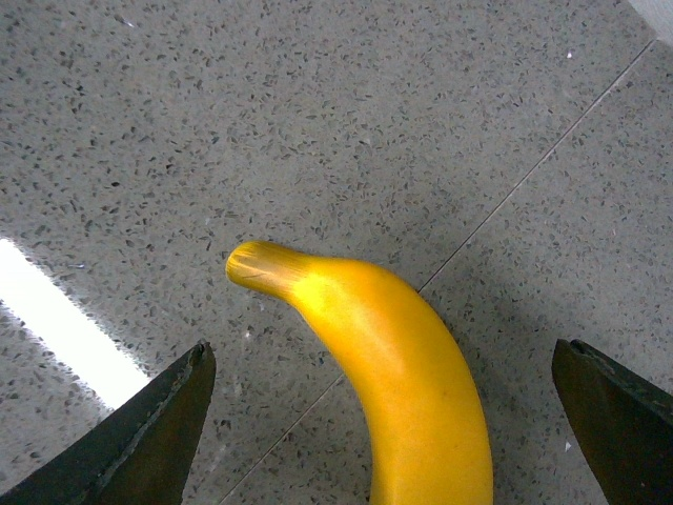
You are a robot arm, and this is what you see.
depth of the banana	13.2 cm
claw alignment to the banana	1.1 cm right, then 2.3 cm down
